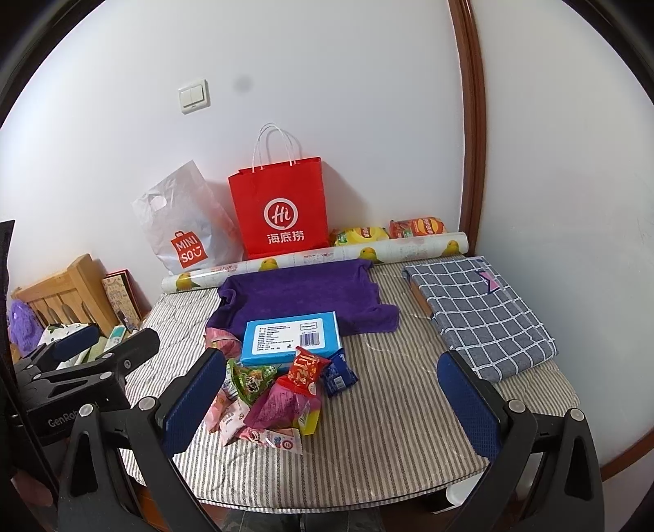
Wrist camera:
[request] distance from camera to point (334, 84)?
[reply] 52.5 centimeters
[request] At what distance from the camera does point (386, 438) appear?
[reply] 28.7 centimeters
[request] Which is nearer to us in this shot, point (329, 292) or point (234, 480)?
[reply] point (234, 480)
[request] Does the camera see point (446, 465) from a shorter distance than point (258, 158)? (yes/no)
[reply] yes
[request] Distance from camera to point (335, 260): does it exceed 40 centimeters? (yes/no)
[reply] yes
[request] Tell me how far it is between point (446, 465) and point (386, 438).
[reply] 9.5 centimeters
